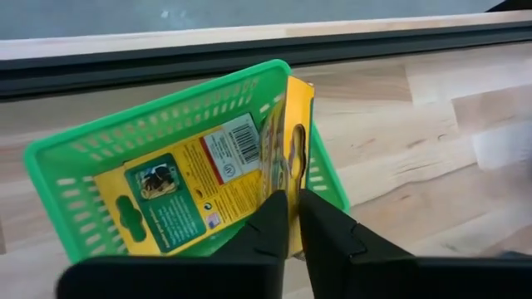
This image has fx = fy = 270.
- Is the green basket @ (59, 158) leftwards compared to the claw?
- yes
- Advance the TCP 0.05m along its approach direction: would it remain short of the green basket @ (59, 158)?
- no
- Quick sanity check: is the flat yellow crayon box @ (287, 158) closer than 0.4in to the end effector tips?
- no
